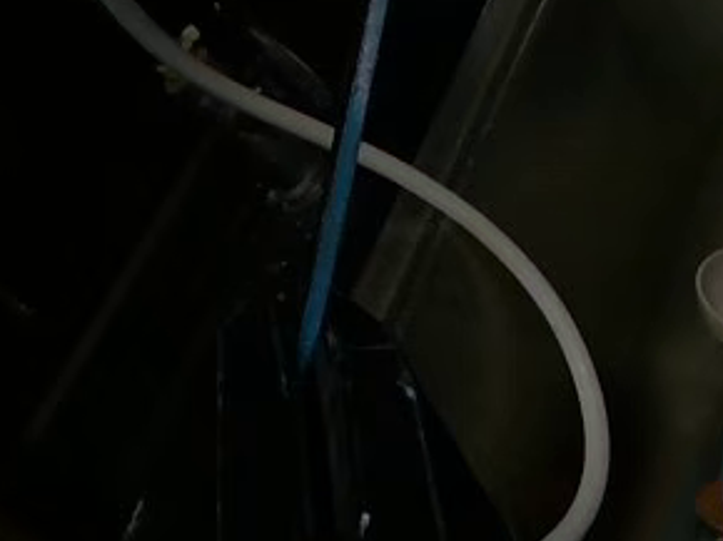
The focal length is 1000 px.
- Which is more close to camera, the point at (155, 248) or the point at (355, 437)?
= point at (355, 437)
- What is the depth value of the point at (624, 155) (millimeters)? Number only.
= 592
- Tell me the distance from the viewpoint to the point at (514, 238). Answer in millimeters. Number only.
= 536
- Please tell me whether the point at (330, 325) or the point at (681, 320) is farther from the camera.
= point at (681, 320)
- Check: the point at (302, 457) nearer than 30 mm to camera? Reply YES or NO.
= NO.
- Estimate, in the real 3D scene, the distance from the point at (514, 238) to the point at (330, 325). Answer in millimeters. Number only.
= 457
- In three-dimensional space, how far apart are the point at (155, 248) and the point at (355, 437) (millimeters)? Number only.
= 456
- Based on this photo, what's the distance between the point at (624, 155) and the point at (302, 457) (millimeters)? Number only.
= 542
